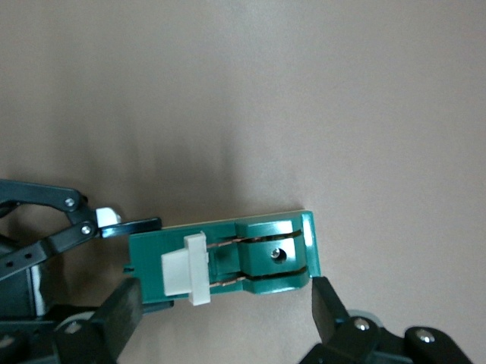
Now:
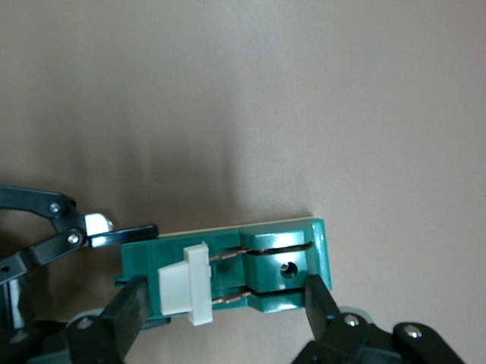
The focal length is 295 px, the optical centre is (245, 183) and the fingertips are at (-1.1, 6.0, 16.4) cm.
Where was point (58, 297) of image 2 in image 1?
[73, 283]
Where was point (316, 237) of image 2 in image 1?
[305, 227]
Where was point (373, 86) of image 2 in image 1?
[360, 87]
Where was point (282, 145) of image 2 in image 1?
[275, 144]
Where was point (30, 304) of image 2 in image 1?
[49, 288]
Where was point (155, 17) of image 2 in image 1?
[156, 28]
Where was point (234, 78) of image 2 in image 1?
[230, 83]
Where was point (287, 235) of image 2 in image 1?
[277, 224]
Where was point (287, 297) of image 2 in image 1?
[278, 280]
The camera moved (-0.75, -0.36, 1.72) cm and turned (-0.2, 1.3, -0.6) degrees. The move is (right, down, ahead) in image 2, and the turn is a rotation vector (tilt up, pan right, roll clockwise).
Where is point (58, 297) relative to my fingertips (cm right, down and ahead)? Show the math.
In image 1: (73, 283)
Lens distortion: small
Corrected for the turn = (73, 283) rotated by (0.2, -1.3, 0.6) degrees = (63, 281)
Parallax in y = 281 - 297 = -16 px
Pixels from centre = 281 - 183 = 98 px
Depth = (focal length · move down - pixels from centre · move ahead) / parallax = (295 · (-0.36) - 98 · 1.72) / (-16) = (-106.2 - 168.56) / (-16) = -274.76 / (-16) = 17.2 cm
Right of the camera ≈ -11.0 cm
Down from the camera ≈ 6.8 cm
Offset = (right, down, depth) - fingertips = (-11.0, 6.8, 17.2) - (-1.1, 6.0, 16.4) = (-9.9, 0.8, 0.8) cm
Would the fingertips close on that exact spot? no
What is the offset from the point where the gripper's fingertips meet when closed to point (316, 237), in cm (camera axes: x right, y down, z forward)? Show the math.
In image 1: (305, 227)
Lens distortion: small
Corrected for the turn = (305, 227) rotated by (0.2, -1.3, 0.6) degrees = (298, 226)
Parallax in x = 298 - 316 = -18 px
Pixels from centre = 298 - 245 = 53 px
Depth = (focal length · move right - pixels from centre · move ahead) / parallax = (295 · (-0.75) - 53 · 1.72) / (-18) = (-221.25 - 91.16) / (-18) = -312.41 / (-18) = 17.4 cm
Right of the camera = (x - centre x) · depth / focal length = (316 - 245) · 17.4 / 295 = 4.2 cm
Down from the camera = (y - centre y) · depth / focal length = (237 - 183) · 17.4 / 295 = 3.2 cm
Offset = (right, down, depth) - fingertips = (4.2, 3.2, 17.4) - (-1.1, 6.0, 16.4) = (5.3, -2.8, 1.0) cm
Would the fingertips close on that exact spot? no
